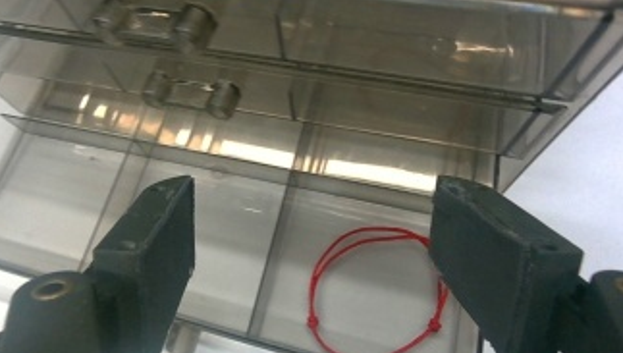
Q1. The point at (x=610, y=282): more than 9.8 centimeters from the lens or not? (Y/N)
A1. N.

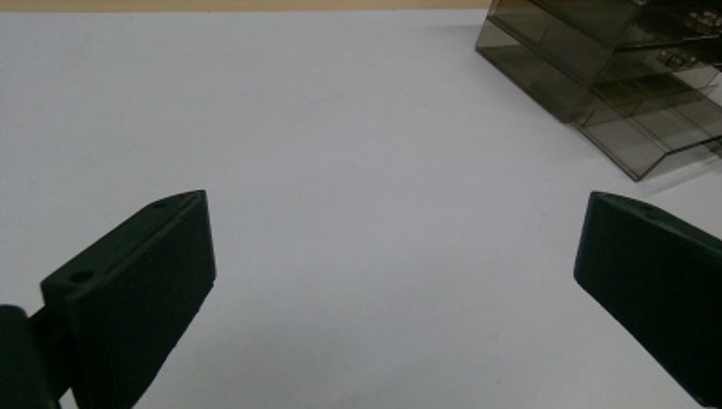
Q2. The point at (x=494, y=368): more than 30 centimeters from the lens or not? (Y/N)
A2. N.

